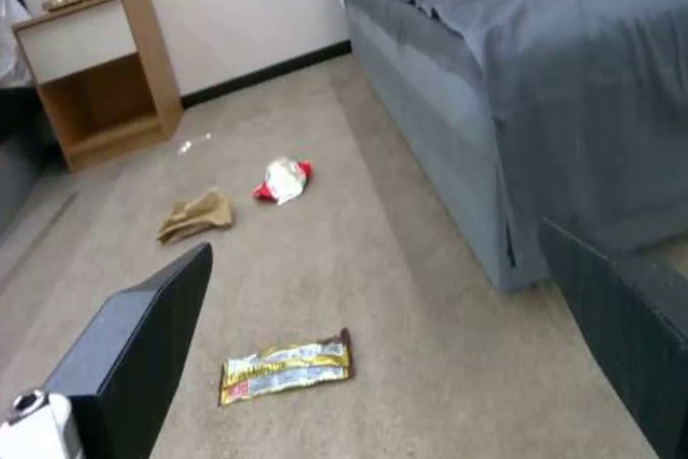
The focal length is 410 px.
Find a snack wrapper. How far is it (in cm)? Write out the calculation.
Pixel: (273, 370)
Endpoints: (220, 381), (351, 353)
Apparent span = sqrt((351 - 220)^2 + (381 - 353)^2) = 134 px
Actual span ≈ 19.8 cm
Depth = focal length * actual span / apparent span = 410 * 19.8 / 134 = 60.6 cm
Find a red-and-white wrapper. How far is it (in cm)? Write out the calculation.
Pixel: (287, 177)
Endpoints: (266, 172), (303, 191)
Apparent span = sqrt((303 - 266)^2 + (191 - 172)^2) = 42 px
Actual span ≈ 9.9 cm
Depth = focal length * actual span / apparent span = 410 * 9.9 / 42 = 96.6 cm
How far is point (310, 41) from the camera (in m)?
1.915
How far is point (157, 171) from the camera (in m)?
1.397
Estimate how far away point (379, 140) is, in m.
1.158
